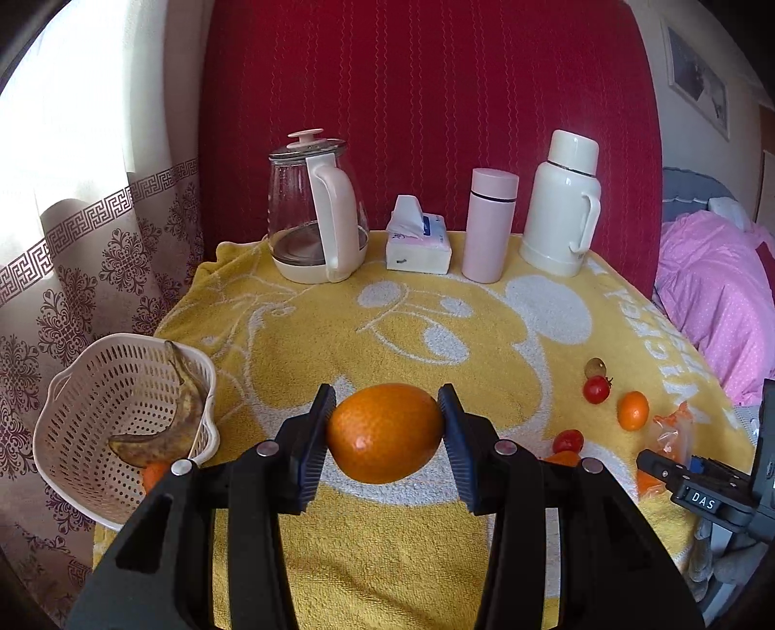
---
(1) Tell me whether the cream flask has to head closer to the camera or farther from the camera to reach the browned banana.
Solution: Closer.
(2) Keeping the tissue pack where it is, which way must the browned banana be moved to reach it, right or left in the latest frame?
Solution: Right.
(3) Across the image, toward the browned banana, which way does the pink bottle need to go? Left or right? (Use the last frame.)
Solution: Left.
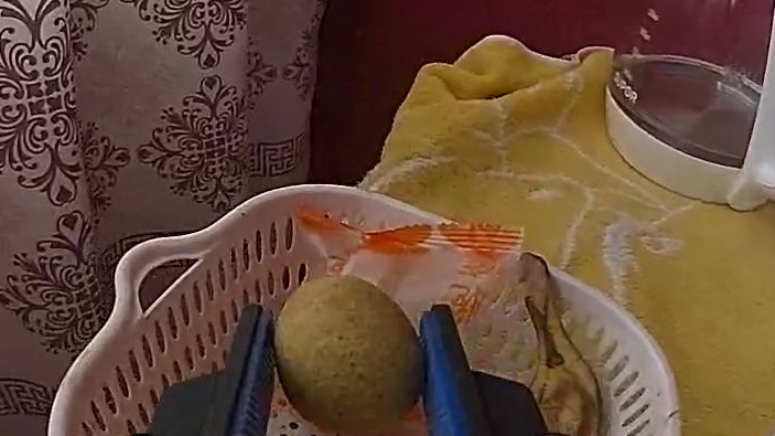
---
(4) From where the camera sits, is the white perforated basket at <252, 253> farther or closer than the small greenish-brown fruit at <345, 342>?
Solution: Farther.
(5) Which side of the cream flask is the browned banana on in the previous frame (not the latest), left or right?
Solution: Left.
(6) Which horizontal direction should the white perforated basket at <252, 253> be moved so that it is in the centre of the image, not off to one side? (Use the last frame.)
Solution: Right.
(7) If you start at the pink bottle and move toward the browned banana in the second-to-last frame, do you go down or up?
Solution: Down.
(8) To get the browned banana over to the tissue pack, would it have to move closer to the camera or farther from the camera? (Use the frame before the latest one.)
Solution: Farther.
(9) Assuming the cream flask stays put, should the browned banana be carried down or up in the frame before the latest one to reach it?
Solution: Up.
